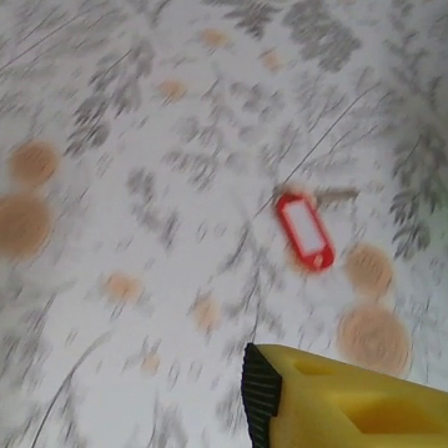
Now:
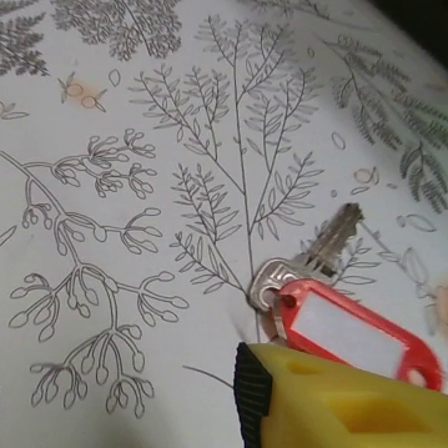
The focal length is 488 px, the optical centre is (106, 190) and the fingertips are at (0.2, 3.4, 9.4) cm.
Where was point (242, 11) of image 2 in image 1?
[388, 76]
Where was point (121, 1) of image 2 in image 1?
[327, 29]
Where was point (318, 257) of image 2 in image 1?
[321, 196]
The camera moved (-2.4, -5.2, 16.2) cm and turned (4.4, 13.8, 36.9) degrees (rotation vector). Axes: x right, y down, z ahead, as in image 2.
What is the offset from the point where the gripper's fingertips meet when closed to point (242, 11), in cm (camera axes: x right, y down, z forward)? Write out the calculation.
Match in image 1: (388, 76)
Lens distortion: small
Without the rotation = (388, 76) rotated by (-4.4, -13.8, -36.9) degrees = (153, 23)
Parallax in x = 153 - 242 = -89 px
Pixels from centre = 153 - 106 = 47 px
Depth = (focal length * move right - pixels from centre * move ahead) / parallax = (488 * (-2.4) - 47 * 16.2) / (-89) = (-1171.2 - 761.4) / (-89) = -1932.6 / (-89) = 21.7 cm
Right of the camera = (x - centre x) * depth / focal length = (242 - 106) * 21.7 / 488 = 6.0 cm
Down from the camera = (y - centre y) * depth / focal length = (11 - 190) * 21.7 / 488 = -8.0 cm
Offset = (right, down, depth) - fingertips = (6.0, -8.0, 21.7) - (0.2, 3.4, 9.4) = (5.8, -11.4, 12.3) cm
Between the fingers? no
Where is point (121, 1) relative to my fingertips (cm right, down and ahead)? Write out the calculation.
Match in image 1: (327, 29)
Lens distortion: small
Without the rotation = (327, 29) rotated by (-4.4, -13.8, -36.9) degrees = (85, 17)
Parallax in x = 85 - 121 = -36 px
Pixels from centre = 85 - 106 = -21 px
Depth = (focal length * move right - pixels from centre * move ahead) / parallax = (488 * (-2.4) - (-21) * 16.2) / (-36) = (-1171.2 - (-340.2)) / (-36) = -831 / (-36) = 23.1 cm
Right of the camera = (x - centre x) * depth / focal length = (121 - 106) * 23.1 / 488 = 0.7 cm
Down from the camera = (y - centre y) * depth / focal length = (1 - 190) * 23.1 / 488 = -8.9 cm
Offset = (right, down, depth) - fingertips = (0.7, -8.9, 23.1) - (0.2, 3.4, 9.4) = (0.5, -12.3, 13.7) cm
Between the fingers? no
